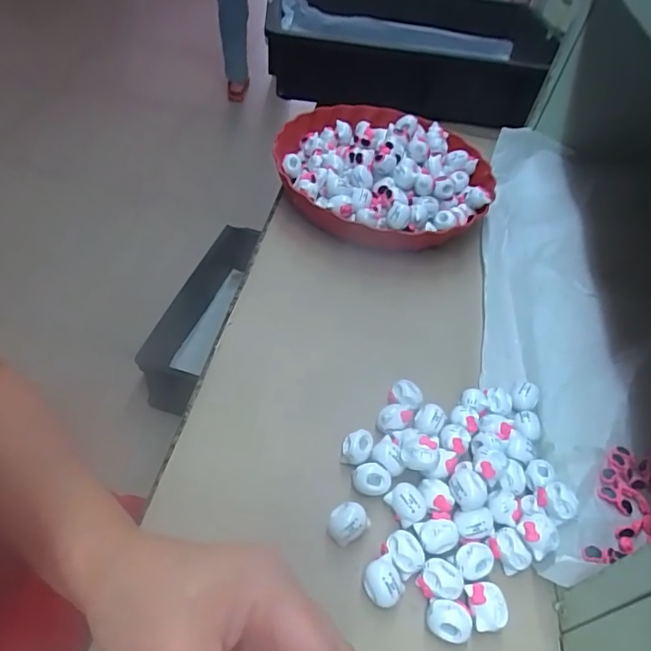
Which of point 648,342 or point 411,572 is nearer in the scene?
point 411,572

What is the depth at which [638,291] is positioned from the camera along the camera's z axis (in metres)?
0.482

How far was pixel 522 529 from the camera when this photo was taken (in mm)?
323

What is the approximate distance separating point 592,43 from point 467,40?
13.67 inches

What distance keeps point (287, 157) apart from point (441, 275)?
0.212 m

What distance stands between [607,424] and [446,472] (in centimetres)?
13.7

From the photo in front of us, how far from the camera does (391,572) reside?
305 millimetres

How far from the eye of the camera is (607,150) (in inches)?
23.80

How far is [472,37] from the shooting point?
0.865m

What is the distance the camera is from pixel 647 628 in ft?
0.811

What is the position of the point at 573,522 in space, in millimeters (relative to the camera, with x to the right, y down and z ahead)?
(163, 129, 334)

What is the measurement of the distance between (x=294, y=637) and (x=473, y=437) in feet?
0.747

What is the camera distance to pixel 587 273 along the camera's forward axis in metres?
0.496

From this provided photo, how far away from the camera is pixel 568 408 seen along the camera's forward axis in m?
0.402

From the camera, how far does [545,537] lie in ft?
1.053

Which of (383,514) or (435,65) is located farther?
(435,65)

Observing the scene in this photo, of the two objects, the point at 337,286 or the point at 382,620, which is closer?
the point at 382,620

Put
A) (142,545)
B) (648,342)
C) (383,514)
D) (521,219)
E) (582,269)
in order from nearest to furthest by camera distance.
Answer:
(142,545) → (383,514) → (648,342) → (582,269) → (521,219)

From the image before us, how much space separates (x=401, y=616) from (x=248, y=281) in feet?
0.993

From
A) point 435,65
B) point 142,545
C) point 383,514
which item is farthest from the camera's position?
point 435,65

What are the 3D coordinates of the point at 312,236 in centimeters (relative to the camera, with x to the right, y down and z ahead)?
(-1.4, -9.4, 54.0)

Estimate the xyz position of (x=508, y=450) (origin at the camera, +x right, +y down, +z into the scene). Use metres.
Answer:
(0.134, 0.091, 0.371)

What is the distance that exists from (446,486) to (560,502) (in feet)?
0.237
